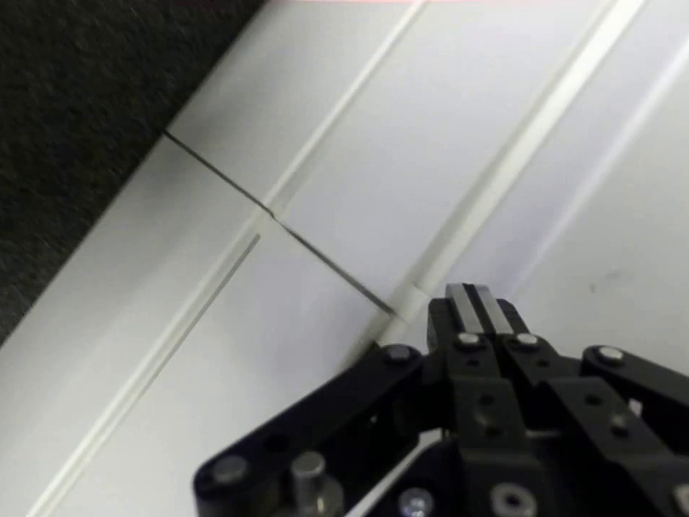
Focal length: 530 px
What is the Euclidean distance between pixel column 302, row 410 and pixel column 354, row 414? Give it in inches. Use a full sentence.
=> The distance from pixel column 302, row 410 to pixel column 354, row 414 is 0.4 inches.
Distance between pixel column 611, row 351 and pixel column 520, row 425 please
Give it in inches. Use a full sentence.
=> A straight line from pixel column 611, row 351 to pixel column 520, row 425 would be 1.9 inches long.
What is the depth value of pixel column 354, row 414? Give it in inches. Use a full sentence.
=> Pixel column 354, row 414 has a depth from the camera of 3.9 inches.
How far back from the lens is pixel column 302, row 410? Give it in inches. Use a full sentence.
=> The estimated depth of pixel column 302, row 410 from the camera is 4.0 inches.
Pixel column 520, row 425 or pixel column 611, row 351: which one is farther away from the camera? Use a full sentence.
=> Of pixel column 520, row 425 and pixel column 611, row 351, the one farther from the camera is pixel column 611, row 351.
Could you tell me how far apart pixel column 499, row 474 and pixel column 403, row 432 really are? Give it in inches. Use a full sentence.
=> The segment joining pixel column 499, row 474 and pixel column 403, row 432 has a length of 1.8 inches.
